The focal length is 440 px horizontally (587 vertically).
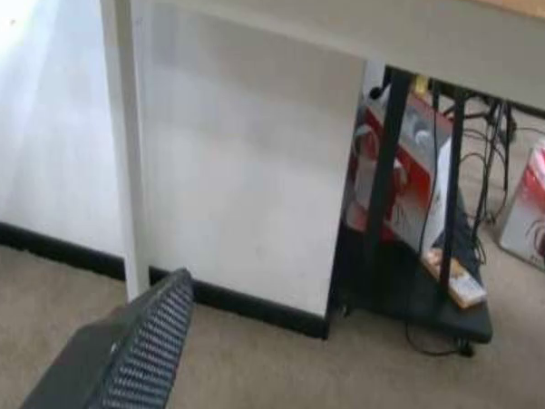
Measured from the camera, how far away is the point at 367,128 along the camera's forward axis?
3.599 ft

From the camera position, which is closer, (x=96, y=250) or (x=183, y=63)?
(x=183, y=63)

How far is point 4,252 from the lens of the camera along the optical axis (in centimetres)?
115.0

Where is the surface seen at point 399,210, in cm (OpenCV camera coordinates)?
(34.3, 1.5, 114.5)

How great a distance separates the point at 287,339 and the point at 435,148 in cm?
49.0

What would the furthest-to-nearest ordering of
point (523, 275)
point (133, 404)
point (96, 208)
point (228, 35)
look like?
point (523, 275) → point (96, 208) → point (228, 35) → point (133, 404)

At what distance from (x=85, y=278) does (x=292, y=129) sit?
1.941 feet

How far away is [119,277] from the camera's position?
112.0 cm

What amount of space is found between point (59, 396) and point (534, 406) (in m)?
1.145

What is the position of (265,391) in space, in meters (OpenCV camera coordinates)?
(-0.011, 0.298, 0.924)

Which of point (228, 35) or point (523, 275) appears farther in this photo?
point (523, 275)

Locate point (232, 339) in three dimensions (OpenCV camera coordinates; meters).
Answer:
(-0.086, 0.235, 1.020)

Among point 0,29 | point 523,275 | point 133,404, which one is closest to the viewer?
point 133,404

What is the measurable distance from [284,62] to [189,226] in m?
0.366

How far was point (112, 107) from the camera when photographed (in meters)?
0.841

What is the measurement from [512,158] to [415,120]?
4.333 feet

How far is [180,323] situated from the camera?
0.374 ft

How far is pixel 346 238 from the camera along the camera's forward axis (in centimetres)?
121.5

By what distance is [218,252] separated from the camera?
1033 mm

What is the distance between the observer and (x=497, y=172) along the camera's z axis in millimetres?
1863

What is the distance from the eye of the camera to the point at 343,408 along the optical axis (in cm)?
90.8

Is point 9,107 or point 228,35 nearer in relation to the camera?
point 228,35

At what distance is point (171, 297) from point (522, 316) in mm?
1337
